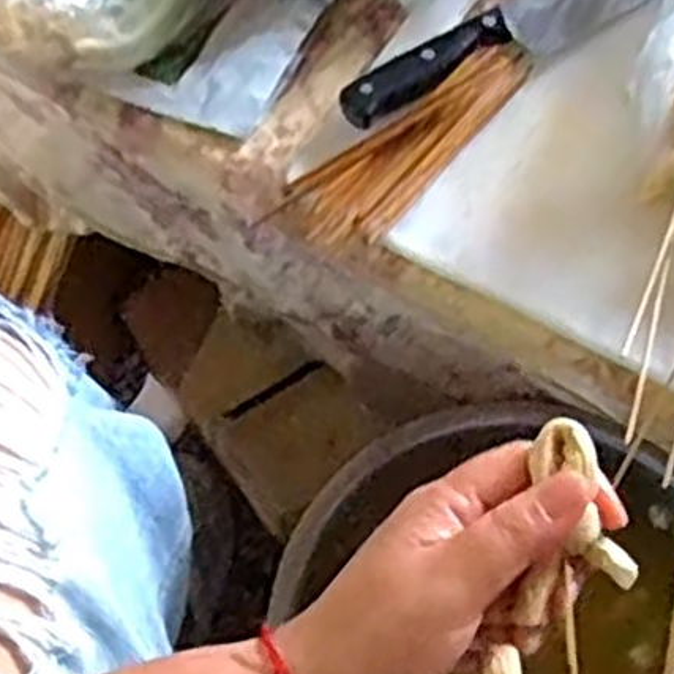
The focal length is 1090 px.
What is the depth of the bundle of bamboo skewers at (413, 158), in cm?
57.7
